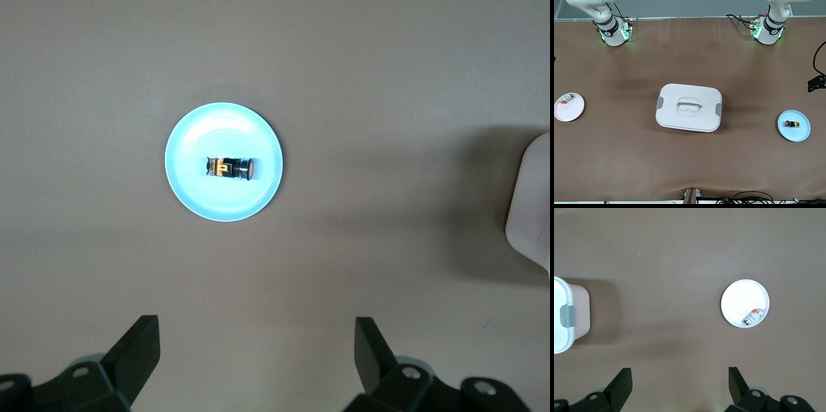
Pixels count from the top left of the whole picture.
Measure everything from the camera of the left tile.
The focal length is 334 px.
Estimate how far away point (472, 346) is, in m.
0.592
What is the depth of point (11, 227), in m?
0.577
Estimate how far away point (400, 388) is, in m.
0.097
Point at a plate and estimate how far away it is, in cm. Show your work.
Position in the image: (194, 193)
Opposite edges: (223, 102), (223, 221)
Size in pixels = 221 - 102 = 119 px
Actual size: about 18.7 cm
Depth = focal length * actual size / size in pixels = 334 * 18.7 / 119 = 52.5 cm
